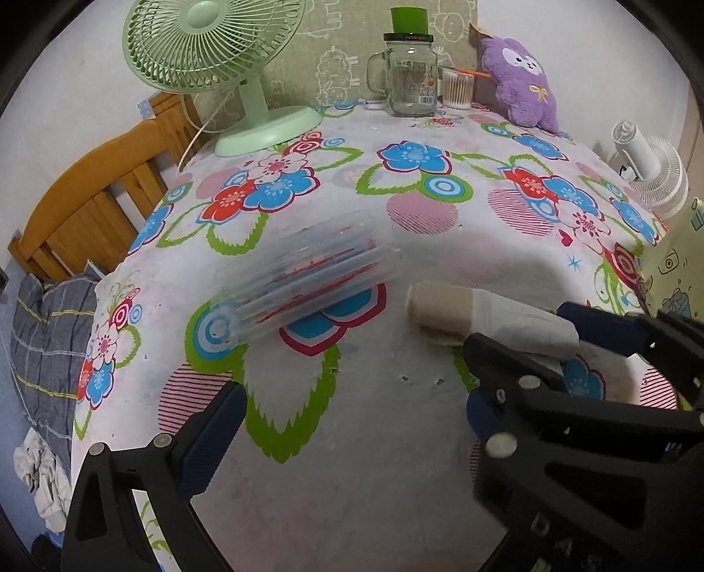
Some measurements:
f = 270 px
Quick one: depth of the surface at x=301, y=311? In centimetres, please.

around 14.1 cm

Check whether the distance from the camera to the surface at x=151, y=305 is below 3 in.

no

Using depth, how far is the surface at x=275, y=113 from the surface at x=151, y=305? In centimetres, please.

around 35.9 cm

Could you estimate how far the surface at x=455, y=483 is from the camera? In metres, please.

around 0.091 m

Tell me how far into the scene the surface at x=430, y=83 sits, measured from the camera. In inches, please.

around 11.1 in

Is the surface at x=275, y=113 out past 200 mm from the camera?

yes

